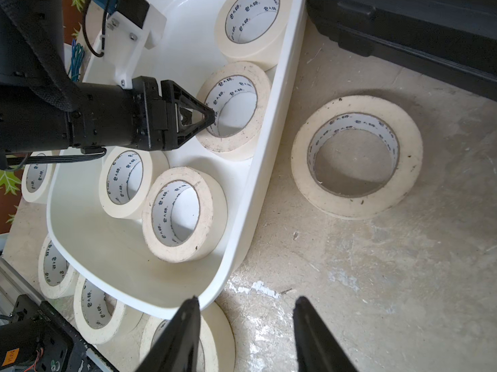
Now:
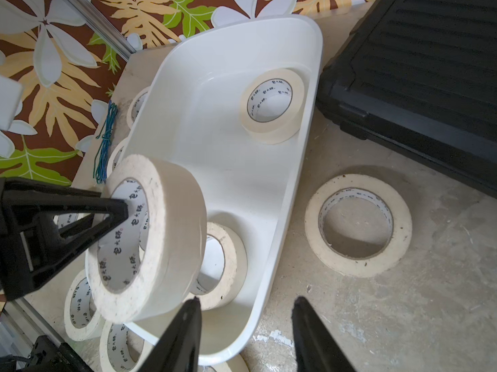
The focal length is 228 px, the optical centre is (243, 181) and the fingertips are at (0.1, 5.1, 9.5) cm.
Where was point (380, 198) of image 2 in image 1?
[384, 123]
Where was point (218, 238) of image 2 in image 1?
[192, 184]
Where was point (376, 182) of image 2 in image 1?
[381, 104]
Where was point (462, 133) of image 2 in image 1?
out of view
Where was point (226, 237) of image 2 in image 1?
[201, 183]
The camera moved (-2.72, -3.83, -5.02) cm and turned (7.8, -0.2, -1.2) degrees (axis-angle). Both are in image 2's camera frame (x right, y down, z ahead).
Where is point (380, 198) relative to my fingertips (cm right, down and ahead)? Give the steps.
Same point in image 1: (384, 123)
Lens distortion: small, but non-square pixels can throw off triangulation
Depth ~ 26.9 cm
Right of the camera = (x - centre x) * depth / focal length = (380 - 243) * 26.9 / 228 = 16.2 cm
Down from the camera = (y - centre y) * depth / focal length = (198 - 181) * 26.9 / 228 = 2.0 cm
Offset = (right, down, depth) - fingertips = (16.2, 2.0, 26.9) - (0.1, 5.1, 9.5) = (16.1, -3.1, 17.4) cm
Is that point where the fingertips would close? no
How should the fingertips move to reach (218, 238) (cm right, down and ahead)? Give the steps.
Same point in image 1: (192, 184)
Lens distortion: small
Without the rotation = (192, 184) rotated by (-7.8, 0.2, 1.2) degrees = (192, 214)
Shift in x = 192 - 218 = -26 px
Pixels from centre = 192 - 243 = -51 px
Depth = (focal length * move right - pixels from centre * move ahead) / shift = (228 * (-2.72) - (-51) * (-5.02)) / (-26) = (-620.16 - 256.02) / (-26) = -876.18 / (-26) = 33.7 cm
Right of the camera ~ -3.7 cm
Down from the camera ~ 8.0 cm
Offset = (right, down, depth) - fingertips = (-3.7, 8.0, 33.7) - (0.1, 5.1, 9.5) = (-3.8, 2.9, 24.2) cm
Is that point where the fingertips would close? no
